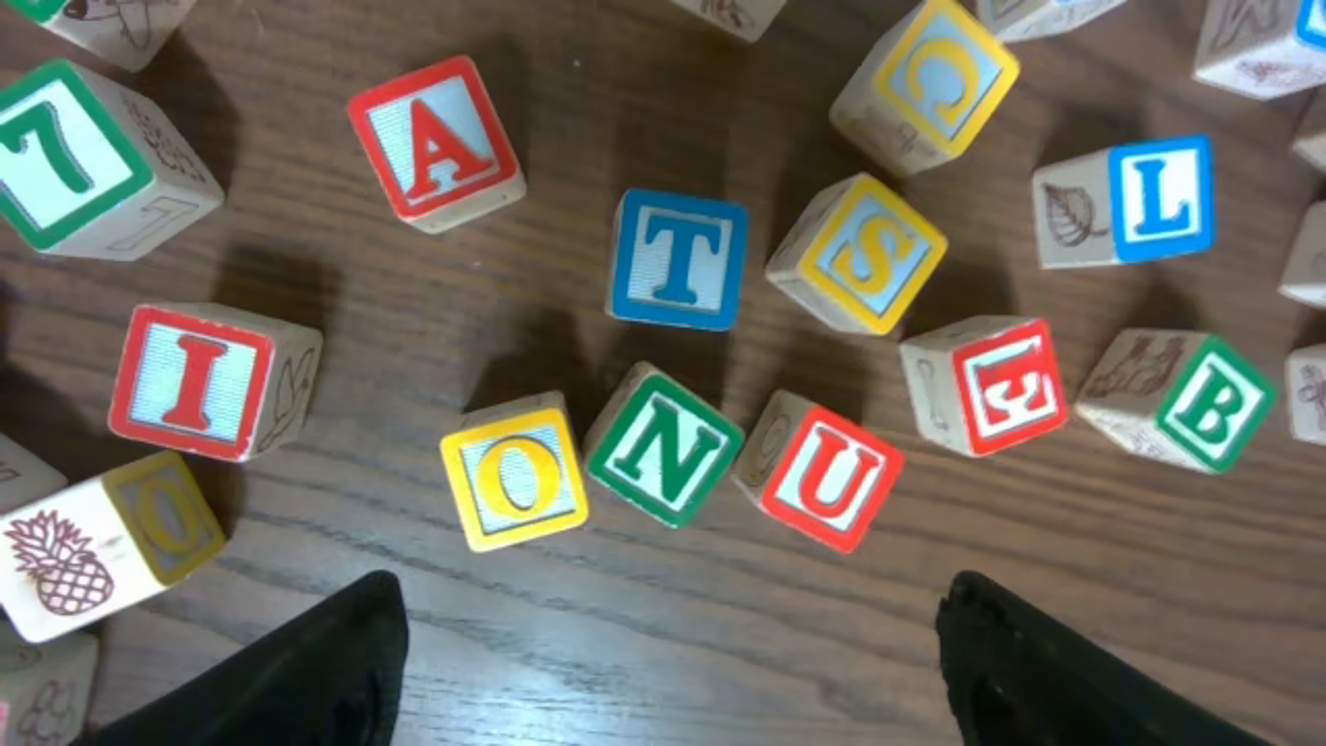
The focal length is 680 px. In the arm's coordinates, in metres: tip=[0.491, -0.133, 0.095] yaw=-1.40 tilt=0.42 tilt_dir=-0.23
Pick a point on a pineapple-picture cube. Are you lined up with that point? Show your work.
Pineapple-picture cube: pixel (104, 541)
Spot straight below the gripper: (614, 492)
Error right in the image ≈ -0.112 m
Error up in the image ≈ -0.009 m
Image right, in the arm's axes = (cos(yaw), sin(yaw)) = (cos(-1.40), sin(-1.40)) = (0.170, -0.985)
Image up, in the arm's axes = (-sin(yaw), cos(yaw)) = (0.985, 0.170)
Move = error right × image right + error up × image up = -0.112 × (0.170, -0.985) + (-0.009) × (0.985, 0.170) = (-0.028, 0.109) m
Goal = tip + move = (0.491, -0.133) + (-0.028, 0.109) = (0.463, -0.024) m
Length of the move = √((-0.028)² + 0.109²) = 0.113 m
Lined up (within 0.02 m)? 0.113 ≥ 0.02, so no
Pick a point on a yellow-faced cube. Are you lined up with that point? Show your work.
Yellow-faced cube: pixel (508, 454)
Spot straight below the gripper: (614, 492)
Error right in the image ≈ -0.025 m
Error up in the image ≈ 0.009 m
Image right, in the arm's axes = (cos(yaw), sin(yaw)) = (cos(-1.40), sin(-1.40)) = (0.170, -0.985)
Image up, in the arm's axes = (-sin(yaw), cos(yaw)) = (0.985, 0.170)
Move = error right × image right + error up × image up = -0.025 × (0.170, -0.985) + 0.009 × (0.985, 0.170) = (0.005, 0.026) m
Goal = tip + move = (0.491, -0.133) + (0.005, 0.026) = (0.496, -0.107) m
Length of the move = √(0.005² + 0.026²) = 0.026 m
Lined up (within 0.02 m)? 0.026 ≥ 0.02, so no
